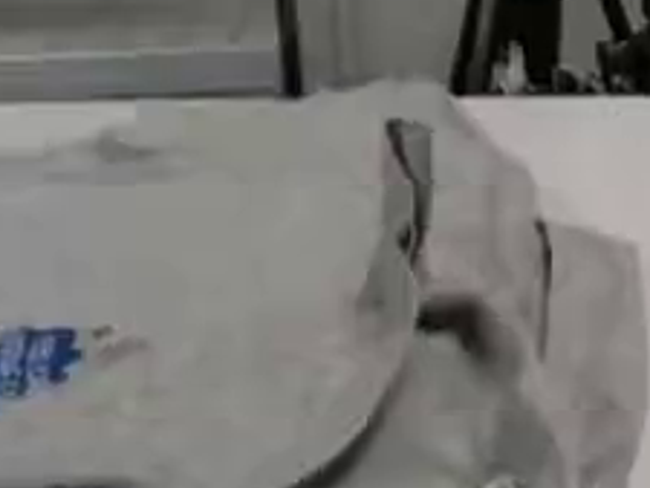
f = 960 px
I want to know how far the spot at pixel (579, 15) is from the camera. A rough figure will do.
126 cm.
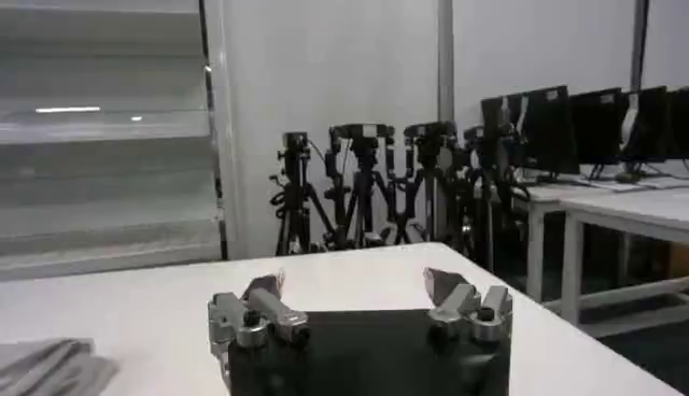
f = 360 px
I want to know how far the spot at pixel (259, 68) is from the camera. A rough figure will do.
160 cm.
